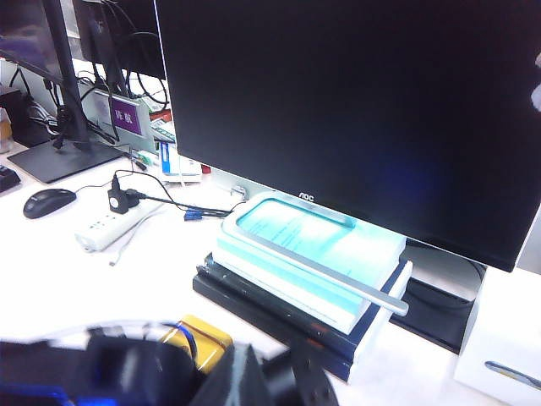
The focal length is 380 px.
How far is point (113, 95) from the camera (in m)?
1.04
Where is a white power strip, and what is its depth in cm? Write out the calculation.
Location: (106, 230)
Edges: (82, 245), (153, 201)
Apparent size = √((153 − 82)² + (245 − 201)²) = 84 px
Actual size ≈ 17.2 cm
Distance = focal length × actual size ÷ apparent size = 380 × 17.2 ÷ 84 = 77.8 cm
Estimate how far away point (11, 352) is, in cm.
22.3
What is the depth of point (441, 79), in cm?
37.8
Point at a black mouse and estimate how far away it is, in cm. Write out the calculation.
Location: (47, 200)
Edges: (43, 190), (53, 211)
Apparent size = √((53 − 43)² + (211 − 190)²) = 23 px
Actual size ≈ 5.2 cm
Distance = focal length × actual size ÷ apparent size = 380 × 5.2 ÷ 23 = 85.9 cm
